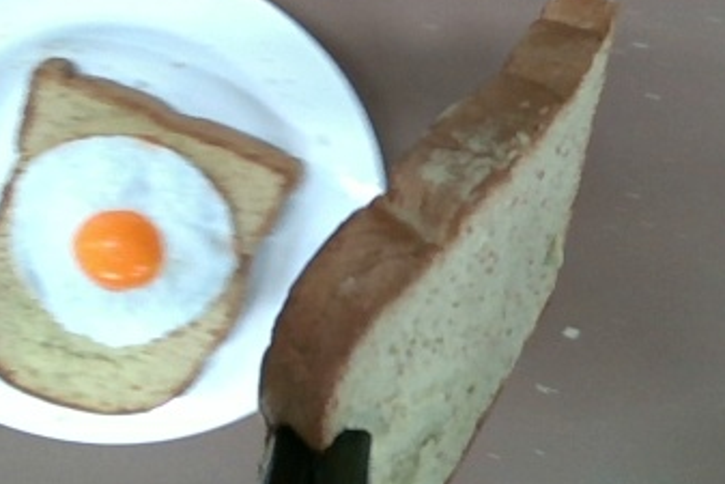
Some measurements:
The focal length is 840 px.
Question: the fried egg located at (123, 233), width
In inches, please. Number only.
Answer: 3.5

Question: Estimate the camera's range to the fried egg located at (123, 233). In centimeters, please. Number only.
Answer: 33.2

